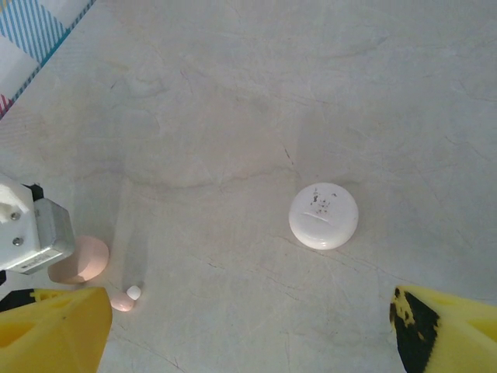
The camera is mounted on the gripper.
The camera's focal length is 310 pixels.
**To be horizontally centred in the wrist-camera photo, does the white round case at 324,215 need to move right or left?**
Left

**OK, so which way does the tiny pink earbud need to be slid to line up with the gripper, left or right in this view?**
Right

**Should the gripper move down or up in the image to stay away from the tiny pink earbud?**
Up

